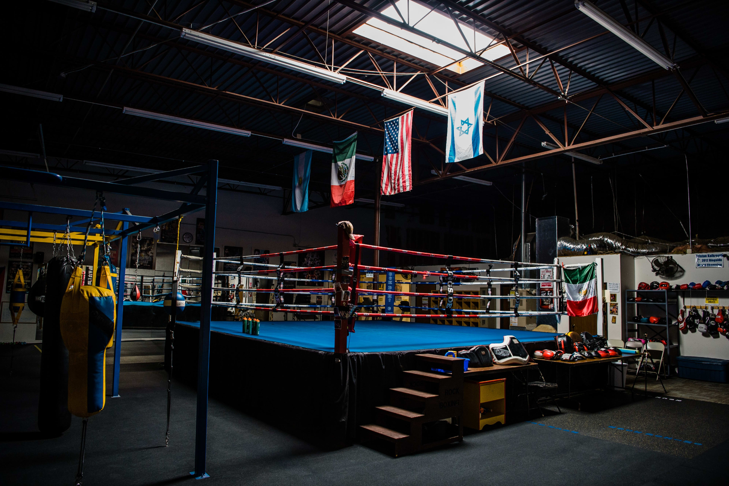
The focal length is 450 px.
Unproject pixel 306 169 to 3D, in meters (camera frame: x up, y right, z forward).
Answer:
(1.55, -1.22, 9.44)

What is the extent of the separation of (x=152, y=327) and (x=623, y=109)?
1118 centimetres

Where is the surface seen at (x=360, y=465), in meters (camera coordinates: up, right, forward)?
(-1.64, -0.03, 3.30)

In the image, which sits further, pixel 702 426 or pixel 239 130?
pixel 239 130

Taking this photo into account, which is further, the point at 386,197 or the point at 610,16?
the point at 386,197

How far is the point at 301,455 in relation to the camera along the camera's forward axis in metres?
3.46

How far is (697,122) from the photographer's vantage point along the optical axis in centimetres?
739

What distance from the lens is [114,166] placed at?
1113 centimetres

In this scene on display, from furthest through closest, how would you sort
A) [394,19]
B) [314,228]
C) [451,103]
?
[314,228] > [451,103] > [394,19]

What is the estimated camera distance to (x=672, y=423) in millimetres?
4742

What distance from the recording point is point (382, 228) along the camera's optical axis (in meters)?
18.2

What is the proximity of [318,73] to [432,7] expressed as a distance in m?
1.80

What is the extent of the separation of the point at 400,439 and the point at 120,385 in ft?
13.9

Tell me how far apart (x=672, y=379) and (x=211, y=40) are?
368 inches

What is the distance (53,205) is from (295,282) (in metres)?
7.12

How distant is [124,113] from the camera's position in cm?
780

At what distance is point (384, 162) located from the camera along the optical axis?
8.38 m

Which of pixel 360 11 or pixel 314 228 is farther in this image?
pixel 314 228

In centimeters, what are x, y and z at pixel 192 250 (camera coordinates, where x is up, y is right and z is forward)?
(-22, -533, 1383)

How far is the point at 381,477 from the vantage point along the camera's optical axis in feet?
10.1

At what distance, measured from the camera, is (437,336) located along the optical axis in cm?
565

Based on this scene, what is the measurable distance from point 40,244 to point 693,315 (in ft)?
50.5

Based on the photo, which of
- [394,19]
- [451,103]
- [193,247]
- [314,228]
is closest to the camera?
[394,19]
